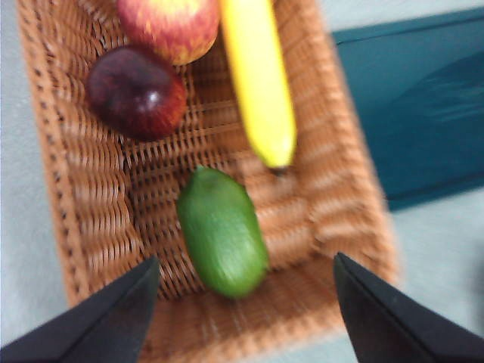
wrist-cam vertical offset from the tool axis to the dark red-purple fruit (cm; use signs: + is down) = -4.8
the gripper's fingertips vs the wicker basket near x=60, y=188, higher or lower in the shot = lower
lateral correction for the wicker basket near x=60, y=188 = left
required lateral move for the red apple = left
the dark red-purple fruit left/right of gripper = left
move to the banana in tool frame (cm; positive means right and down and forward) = (+0.8, -5.1, +14.8)
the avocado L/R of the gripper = left
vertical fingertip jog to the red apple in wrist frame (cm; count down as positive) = -8.8
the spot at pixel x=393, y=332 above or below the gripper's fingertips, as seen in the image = below
